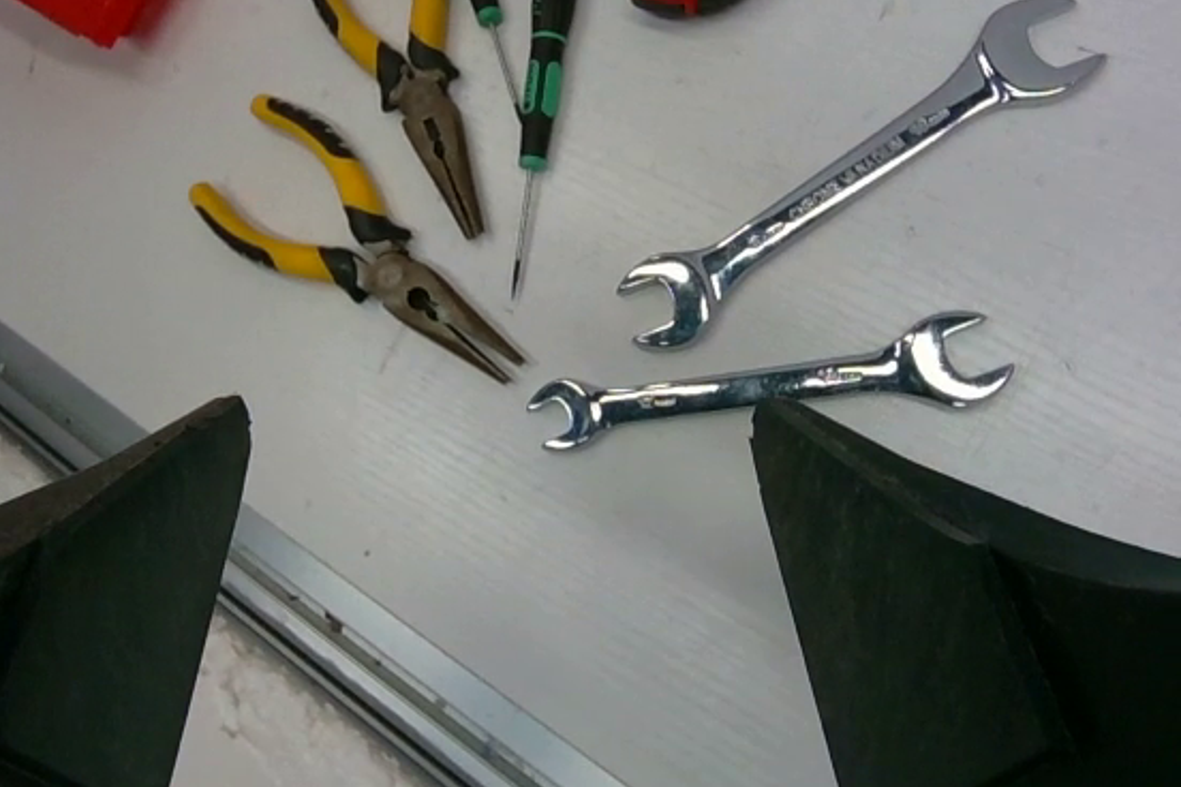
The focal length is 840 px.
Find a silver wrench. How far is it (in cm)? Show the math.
Location: (912, 366)
Edges: (529, 406), (948, 360)
Size in the image = sqrt((948 - 529)**2 + (406 - 360)**2) = 422 px
Physical size ~ 13.4 cm
Distance = focal length * physical size / size in the image = 840 * 13.4 / 422 = 26.7 cm
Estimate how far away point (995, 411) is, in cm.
24.7
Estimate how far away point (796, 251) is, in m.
0.276
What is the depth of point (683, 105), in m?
0.300
